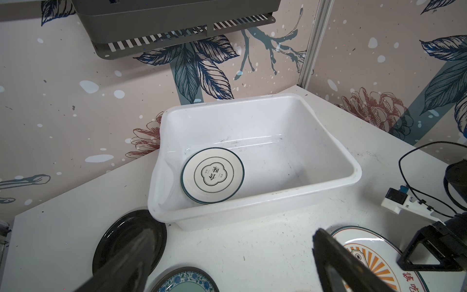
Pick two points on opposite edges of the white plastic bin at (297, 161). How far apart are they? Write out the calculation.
True span: about 41.8 cm
Edges: (152, 175), (335, 138)
Span in the image = sqrt((335 - 152)^2 + (175 - 138)^2) = 187 px
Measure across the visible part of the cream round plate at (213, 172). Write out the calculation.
True span: about 18.1 cm
Edges: (181, 182), (243, 168)
Span in the image = sqrt((243 - 181)^2 + (182 - 168)^2) = 64 px
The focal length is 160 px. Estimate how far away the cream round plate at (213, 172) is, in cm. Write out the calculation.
Distance = focal length * true span / span in the image = 160 * 18.1 / 64 = 45.2 cm
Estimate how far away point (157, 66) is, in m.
0.458
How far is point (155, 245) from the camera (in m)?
0.363
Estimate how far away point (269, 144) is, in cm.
57.7
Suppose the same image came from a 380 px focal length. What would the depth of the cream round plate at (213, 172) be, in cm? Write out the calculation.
Distance = focal length * true span / span in the image = 380 * 18.1 / 64 = 107.5 cm
